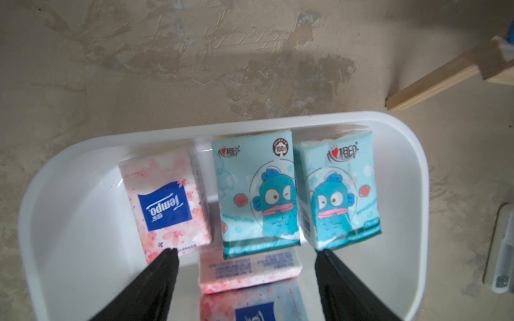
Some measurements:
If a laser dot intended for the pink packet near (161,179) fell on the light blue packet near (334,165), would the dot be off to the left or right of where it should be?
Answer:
right
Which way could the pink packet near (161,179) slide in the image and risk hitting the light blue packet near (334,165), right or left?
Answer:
right
